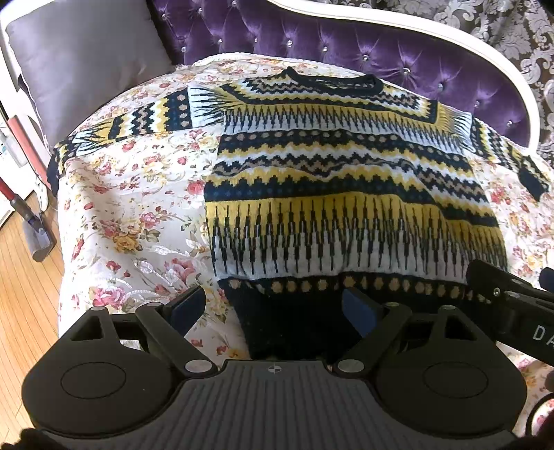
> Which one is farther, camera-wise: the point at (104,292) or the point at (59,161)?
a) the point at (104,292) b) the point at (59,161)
b)
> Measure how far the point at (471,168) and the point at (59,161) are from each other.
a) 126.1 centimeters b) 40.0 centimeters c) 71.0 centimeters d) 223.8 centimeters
c)
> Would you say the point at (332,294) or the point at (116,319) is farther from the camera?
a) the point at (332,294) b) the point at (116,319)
a)
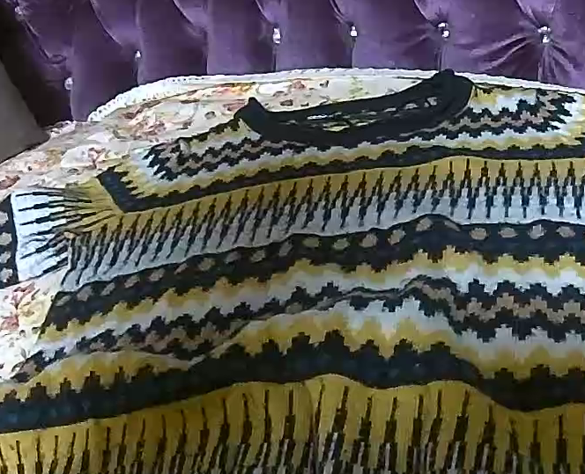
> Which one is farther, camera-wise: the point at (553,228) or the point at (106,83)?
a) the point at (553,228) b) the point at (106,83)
b)
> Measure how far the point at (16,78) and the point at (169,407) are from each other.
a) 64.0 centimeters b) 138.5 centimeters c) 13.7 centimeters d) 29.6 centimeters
a)
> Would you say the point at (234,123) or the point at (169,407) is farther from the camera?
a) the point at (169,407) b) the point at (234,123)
b)
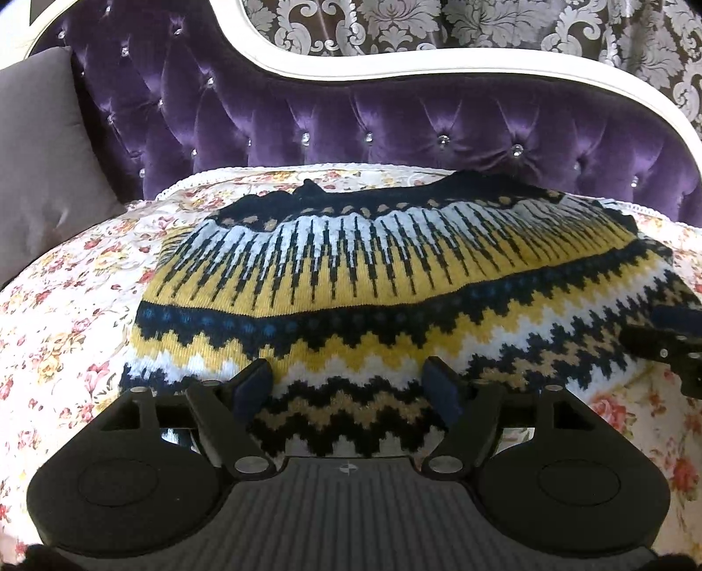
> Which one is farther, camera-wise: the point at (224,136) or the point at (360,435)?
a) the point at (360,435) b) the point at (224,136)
b)
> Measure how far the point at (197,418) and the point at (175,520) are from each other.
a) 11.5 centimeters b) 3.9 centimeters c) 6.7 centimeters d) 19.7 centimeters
b)
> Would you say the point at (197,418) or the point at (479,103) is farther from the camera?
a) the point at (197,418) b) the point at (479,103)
b)
